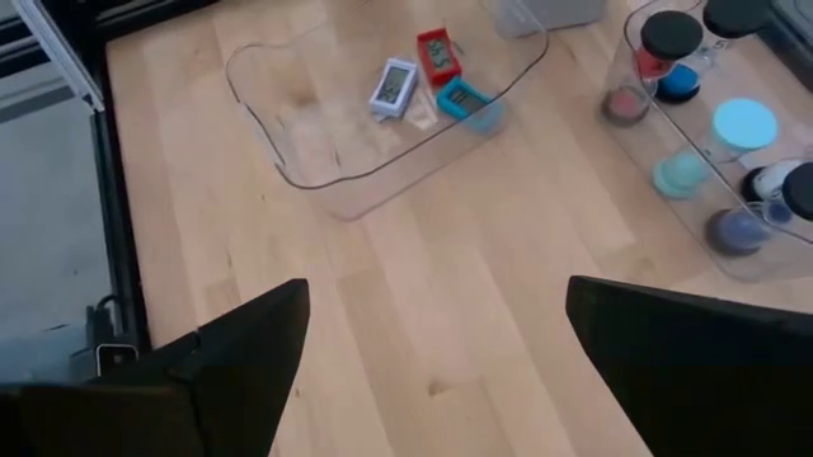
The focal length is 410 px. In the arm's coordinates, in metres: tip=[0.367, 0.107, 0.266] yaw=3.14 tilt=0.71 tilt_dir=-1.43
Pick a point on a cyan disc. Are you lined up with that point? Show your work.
Cyan disc: pixel (743, 125)
Going straight down, the gripper lands at: (455, 352)
Error right in the picture: about 0.225 m
Error up in the picture: about 0.159 m
Picture right, in the arm's axes = (cos(yaw), sin(yaw)) = (cos(3.14), sin(3.14)) = (-1.000, 0.002)
Picture up, in the arm's axes = (-sin(yaw), cos(yaw)) = (-0.002, -1.000)
Move = error right * picture right + error up * picture up = 0.225 * (-1.000, 0.002) + 0.159 * (-0.002, -1.000) = (-0.225, -0.159) m
Goal = tip + move = (0.367, 0.107) + (-0.225, -0.159) = (0.142, -0.052) m
Distance to move = sqrt((-0.225)^2 + (-0.159)^2) = 0.276 m
Lined up (within 0.02 m)? 0.276 >= 0.02, so no
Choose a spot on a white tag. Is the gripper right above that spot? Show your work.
White tag: pixel (393, 83)
Going straight down, the gripper lands at: (455, 352)
Error right in the picture: about -0.057 m
Error up in the picture: about 0.281 m
Picture right, in the arm's axes = (cos(yaw), sin(yaw)) = (cos(3.14), sin(3.14)) = (-1.000, 0.002)
Picture up, in the arm's axes = (-sin(yaw), cos(yaw)) = (-0.002, -1.000)
Move = error right * picture right + error up * picture up = -0.057 * (-1.000, 0.002) + 0.281 * (-0.002, -1.000) = (0.056, -0.281) m
Goal = tip + move = (0.367, 0.107) + (0.056, -0.281) = (0.423, -0.174) m
Distance to move = sqrt(0.056^2 + (-0.281)^2) = 0.287 m
Lined up (within 0.02 m)? 0.287 >= 0.02, so no
